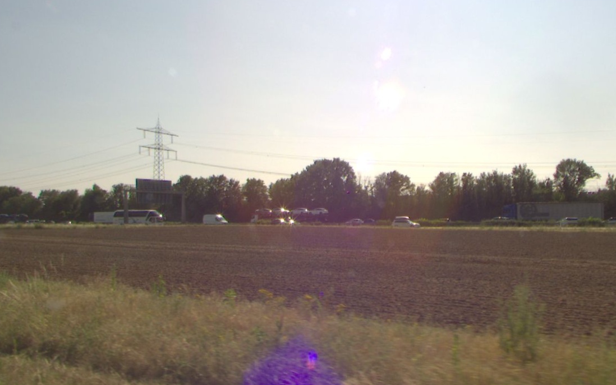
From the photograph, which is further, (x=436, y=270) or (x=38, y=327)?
(x=436, y=270)

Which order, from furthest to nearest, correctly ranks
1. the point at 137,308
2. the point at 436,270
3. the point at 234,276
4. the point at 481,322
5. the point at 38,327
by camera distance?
the point at 436,270, the point at 234,276, the point at 481,322, the point at 137,308, the point at 38,327

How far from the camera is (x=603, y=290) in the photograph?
1330 cm

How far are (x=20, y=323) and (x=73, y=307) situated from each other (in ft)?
3.41

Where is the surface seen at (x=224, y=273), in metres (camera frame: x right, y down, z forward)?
(-2.59, 2.43, 17.17)

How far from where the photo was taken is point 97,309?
24.0 ft

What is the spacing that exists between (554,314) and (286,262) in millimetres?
12516

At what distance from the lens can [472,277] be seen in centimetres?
1613

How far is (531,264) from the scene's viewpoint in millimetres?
22073

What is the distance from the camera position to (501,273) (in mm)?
17640

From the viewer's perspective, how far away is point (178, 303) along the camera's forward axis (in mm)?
7838

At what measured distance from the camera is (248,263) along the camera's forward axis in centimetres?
2115

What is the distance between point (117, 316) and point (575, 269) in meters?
18.5

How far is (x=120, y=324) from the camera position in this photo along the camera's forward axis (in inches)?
273

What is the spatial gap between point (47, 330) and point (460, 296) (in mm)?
8551

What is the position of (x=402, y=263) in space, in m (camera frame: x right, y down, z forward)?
(3.73, 2.69, 21.44)

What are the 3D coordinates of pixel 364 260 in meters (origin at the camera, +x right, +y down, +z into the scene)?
(2.43, 2.76, 23.08)

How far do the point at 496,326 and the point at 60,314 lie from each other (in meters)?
6.75

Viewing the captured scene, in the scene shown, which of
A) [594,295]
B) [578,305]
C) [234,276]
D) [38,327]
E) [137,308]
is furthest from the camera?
[234,276]

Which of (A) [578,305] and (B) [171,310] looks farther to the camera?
(A) [578,305]

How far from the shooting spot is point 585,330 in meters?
8.48

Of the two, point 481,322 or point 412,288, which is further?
point 412,288

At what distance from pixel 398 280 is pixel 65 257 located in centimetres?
1605
